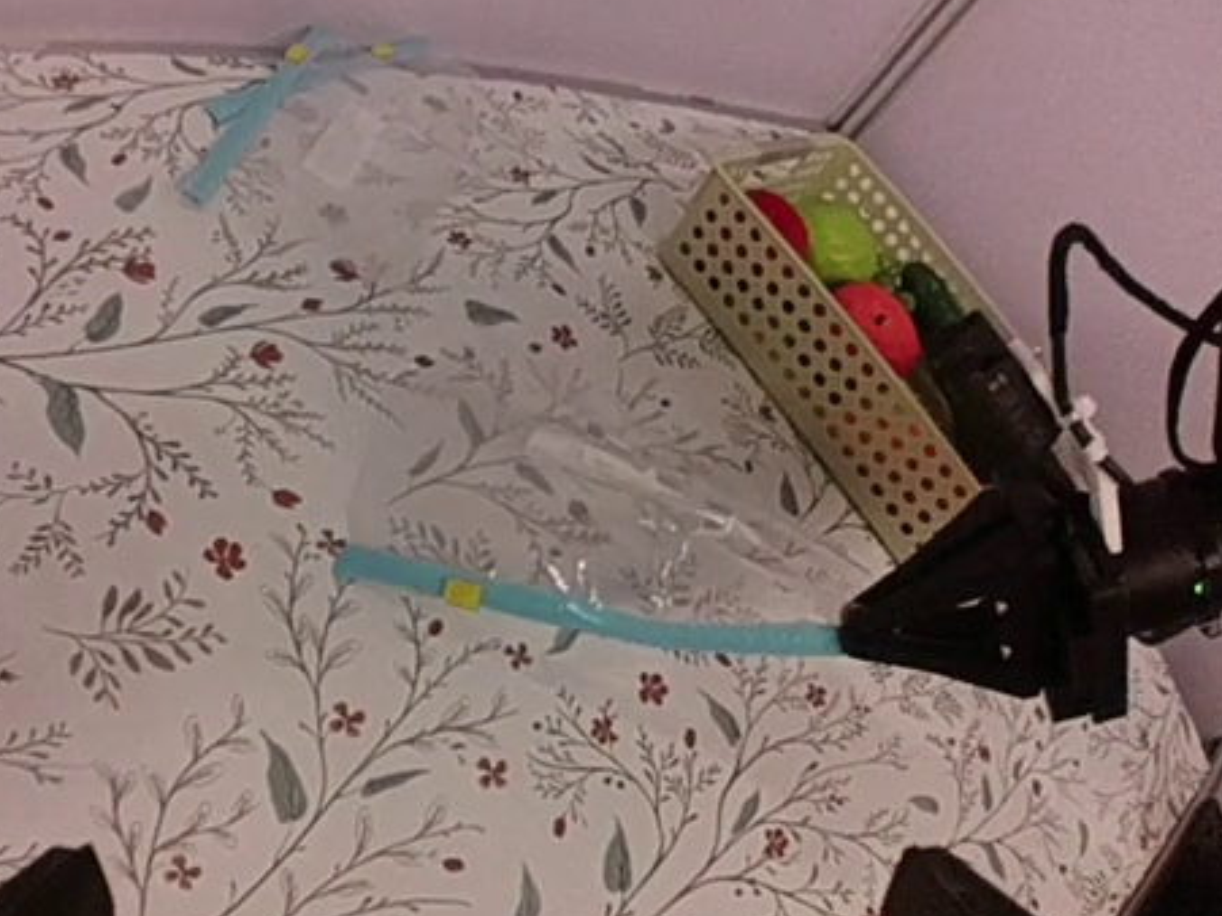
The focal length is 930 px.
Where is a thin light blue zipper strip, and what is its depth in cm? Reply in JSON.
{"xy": [545, 605], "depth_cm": 39.9}
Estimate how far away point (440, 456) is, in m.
0.43
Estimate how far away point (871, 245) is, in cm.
59.1
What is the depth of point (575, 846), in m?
0.35
